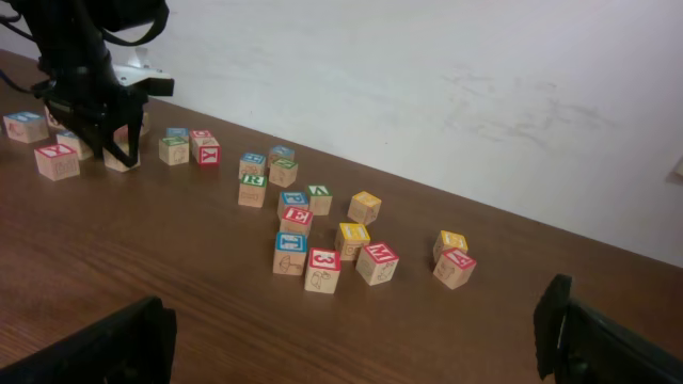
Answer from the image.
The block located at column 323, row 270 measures one inch across.
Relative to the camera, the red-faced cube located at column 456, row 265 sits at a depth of fifteen inches.
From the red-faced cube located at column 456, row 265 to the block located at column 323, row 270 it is six inches.
